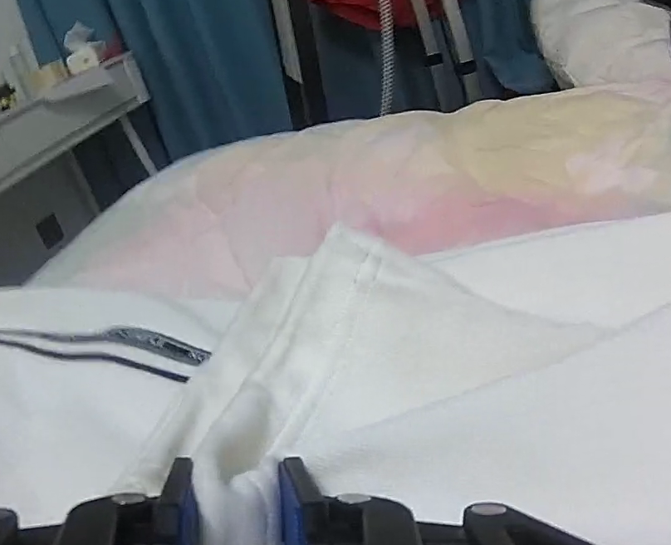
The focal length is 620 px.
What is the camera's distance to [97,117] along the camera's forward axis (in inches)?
66.54

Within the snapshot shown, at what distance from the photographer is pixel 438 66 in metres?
1.50

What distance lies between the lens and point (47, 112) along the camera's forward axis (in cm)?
153.6

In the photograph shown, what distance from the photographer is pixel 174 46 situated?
1.87 meters

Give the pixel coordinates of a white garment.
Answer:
[513, 376]

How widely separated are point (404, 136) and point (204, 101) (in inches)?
61.91

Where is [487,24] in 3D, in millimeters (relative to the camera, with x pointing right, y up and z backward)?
(413, 646, -1502)

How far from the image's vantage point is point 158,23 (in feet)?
6.00

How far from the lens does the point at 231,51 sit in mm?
1829

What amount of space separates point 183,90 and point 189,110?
69 millimetres

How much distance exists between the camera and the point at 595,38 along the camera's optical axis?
1.04 meters

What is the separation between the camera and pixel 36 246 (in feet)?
6.41

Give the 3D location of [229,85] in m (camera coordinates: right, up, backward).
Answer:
(-0.319, 0.595, -1.889)

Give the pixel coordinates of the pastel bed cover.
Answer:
(596, 144)

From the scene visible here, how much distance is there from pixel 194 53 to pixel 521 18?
3.321 ft

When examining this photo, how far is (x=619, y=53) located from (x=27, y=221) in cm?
182.5
